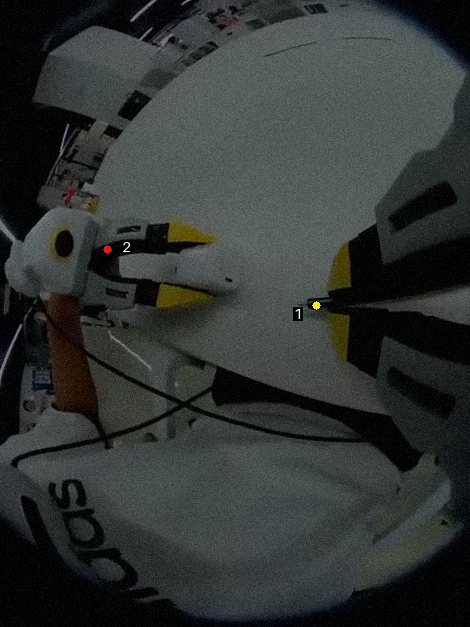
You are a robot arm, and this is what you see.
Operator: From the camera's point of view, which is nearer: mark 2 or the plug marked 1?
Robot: The plug marked 1.
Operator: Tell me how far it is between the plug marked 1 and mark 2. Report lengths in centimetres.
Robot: Approximately 20.3 cm.
